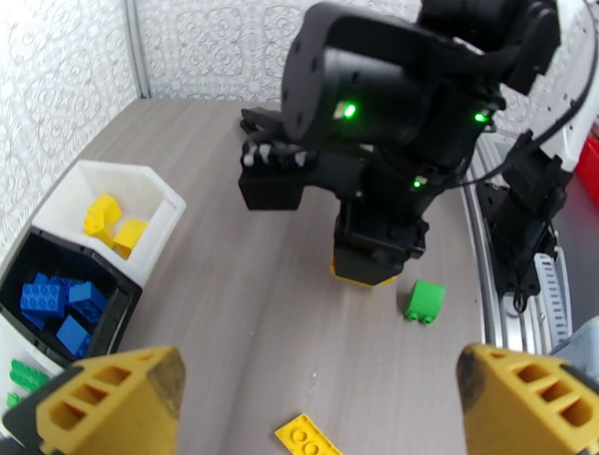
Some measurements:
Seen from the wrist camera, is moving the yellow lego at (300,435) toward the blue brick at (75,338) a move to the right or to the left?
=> left
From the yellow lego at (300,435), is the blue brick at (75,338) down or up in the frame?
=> up
